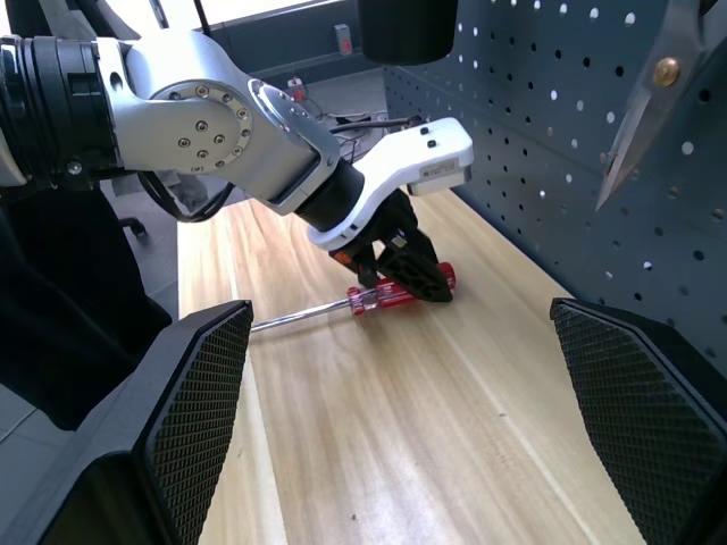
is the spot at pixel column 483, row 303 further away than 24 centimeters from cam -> Yes.
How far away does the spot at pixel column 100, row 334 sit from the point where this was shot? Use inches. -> It's about 30.5 inches away.
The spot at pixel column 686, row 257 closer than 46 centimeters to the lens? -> Yes.
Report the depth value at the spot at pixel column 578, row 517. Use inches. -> Looks like 8.6 inches.
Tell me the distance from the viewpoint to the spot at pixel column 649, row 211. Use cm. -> 24.0 centimeters, roughly.
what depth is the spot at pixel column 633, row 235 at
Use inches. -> That's 10.1 inches.
